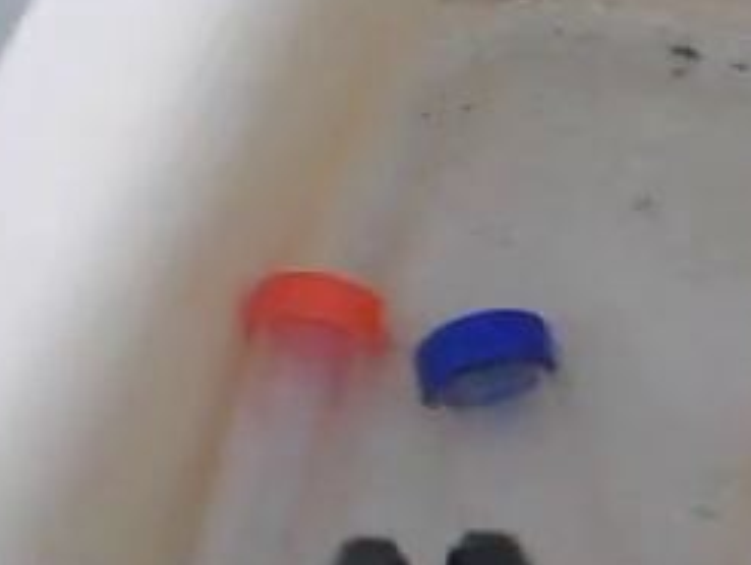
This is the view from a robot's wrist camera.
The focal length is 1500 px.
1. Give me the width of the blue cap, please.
approximately 3.4 centimeters
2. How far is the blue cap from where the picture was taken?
approximately 35.9 centimeters
